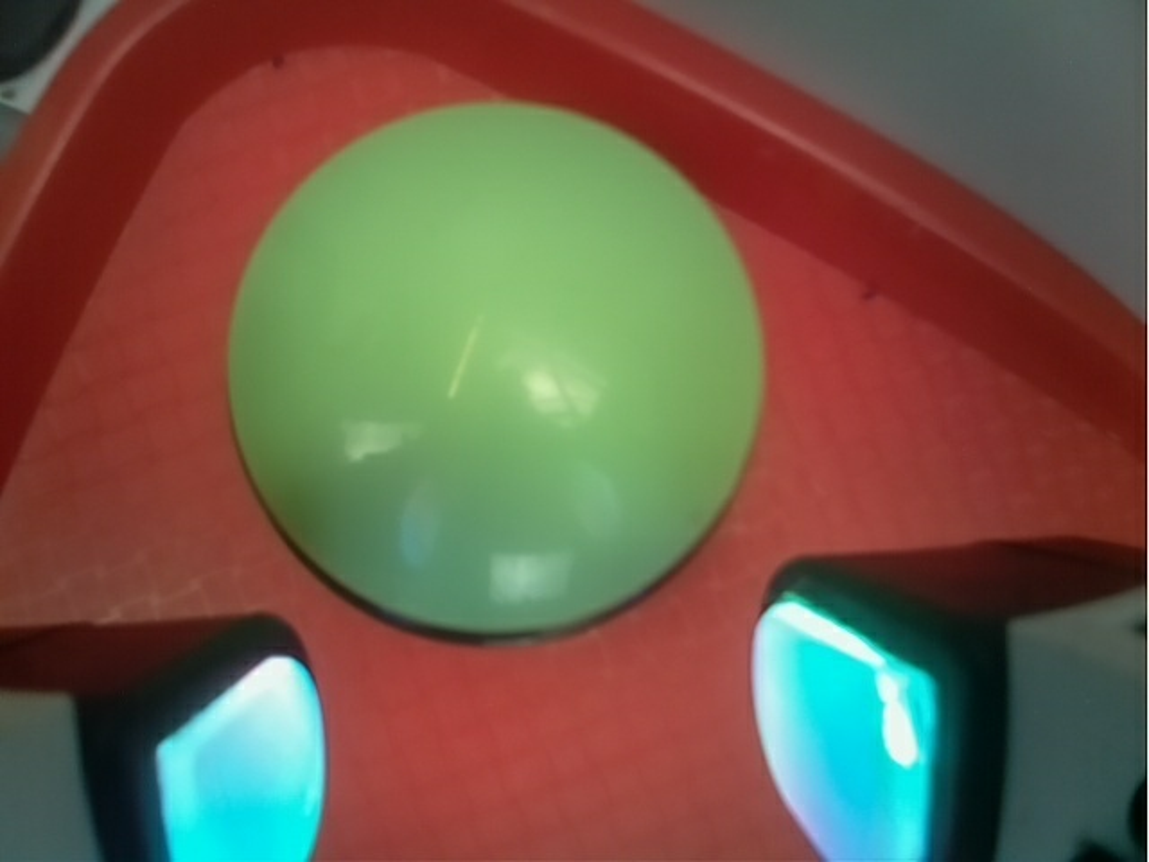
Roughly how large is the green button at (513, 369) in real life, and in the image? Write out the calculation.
Physical size ≈ 6.9 cm
Edge pixels: (228, 369), (763, 369)
Apparent size = 763 − 228 = 535 px
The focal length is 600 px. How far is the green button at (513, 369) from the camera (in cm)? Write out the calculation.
Distance = focal length × physical size ÷ apparent size = 600 × 6.9 ÷ 535 = 7.7 cm
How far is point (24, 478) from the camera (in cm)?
10.0
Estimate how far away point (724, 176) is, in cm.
10.8
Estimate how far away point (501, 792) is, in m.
0.106
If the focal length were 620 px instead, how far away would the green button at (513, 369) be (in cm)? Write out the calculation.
Distance = focal length × physical size ÷ apparent size = 620 × 6.9 ÷ 535 = 8.0 cm
